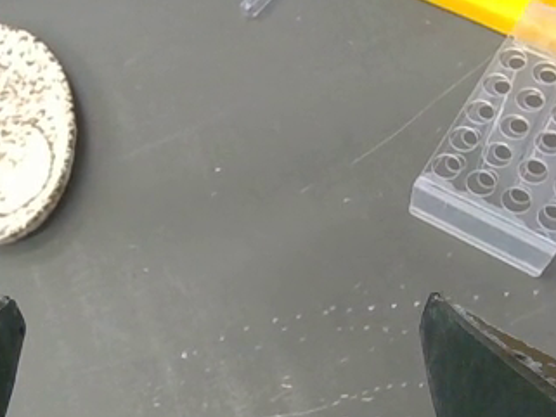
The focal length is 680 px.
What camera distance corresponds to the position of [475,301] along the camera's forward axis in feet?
1.17

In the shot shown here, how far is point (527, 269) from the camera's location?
35.8 cm

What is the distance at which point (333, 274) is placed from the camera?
37.1 centimetres

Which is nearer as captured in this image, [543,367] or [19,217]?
[543,367]

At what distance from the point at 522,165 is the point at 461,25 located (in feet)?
0.39

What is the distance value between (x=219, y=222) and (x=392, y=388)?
0.13m

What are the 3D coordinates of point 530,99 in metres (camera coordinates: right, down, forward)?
(0.134, -0.058, 0.370)

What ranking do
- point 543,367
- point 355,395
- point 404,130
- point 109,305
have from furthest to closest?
point 404,130 > point 109,305 > point 355,395 > point 543,367

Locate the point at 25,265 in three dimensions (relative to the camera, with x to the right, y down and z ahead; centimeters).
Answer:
(-14.9, 3.4, 39.1)

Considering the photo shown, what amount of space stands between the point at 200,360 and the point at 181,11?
0.24 m

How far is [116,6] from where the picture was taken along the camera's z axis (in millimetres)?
464

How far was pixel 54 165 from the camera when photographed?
0.41 m

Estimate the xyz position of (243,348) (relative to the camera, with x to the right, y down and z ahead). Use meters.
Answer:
(-0.019, 0.075, 0.359)

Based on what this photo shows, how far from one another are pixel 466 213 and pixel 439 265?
36mm

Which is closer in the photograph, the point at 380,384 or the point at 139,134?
the point at 380,384

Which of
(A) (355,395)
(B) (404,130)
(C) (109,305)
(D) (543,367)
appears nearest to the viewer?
(D) (543,367)

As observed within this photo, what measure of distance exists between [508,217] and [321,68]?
6.00 inches

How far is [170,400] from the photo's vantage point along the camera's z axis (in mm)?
351

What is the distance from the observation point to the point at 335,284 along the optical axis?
1.209 feet

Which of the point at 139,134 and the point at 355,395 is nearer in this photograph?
the point at 355,395

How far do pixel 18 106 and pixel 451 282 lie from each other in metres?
0.29

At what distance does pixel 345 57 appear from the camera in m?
0.43

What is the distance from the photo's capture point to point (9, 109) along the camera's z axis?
1.414 ft
